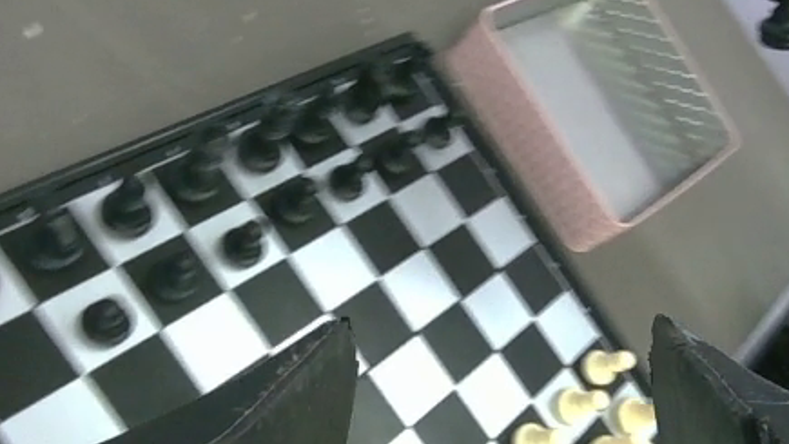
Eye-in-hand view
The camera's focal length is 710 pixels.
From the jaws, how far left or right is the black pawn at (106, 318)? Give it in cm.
16.7 centimetres to the left

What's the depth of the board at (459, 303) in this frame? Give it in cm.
40.7 centimetres

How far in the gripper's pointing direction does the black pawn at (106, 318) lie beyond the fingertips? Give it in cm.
8.6 centimetres

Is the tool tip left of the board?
no

